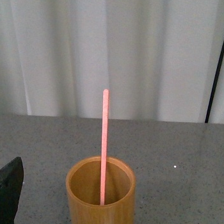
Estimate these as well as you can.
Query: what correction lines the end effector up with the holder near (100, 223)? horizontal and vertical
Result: 1.0 centimeters left, then 17.5 centimeters down
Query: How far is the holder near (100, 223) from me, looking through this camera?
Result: 27.3 centimeters
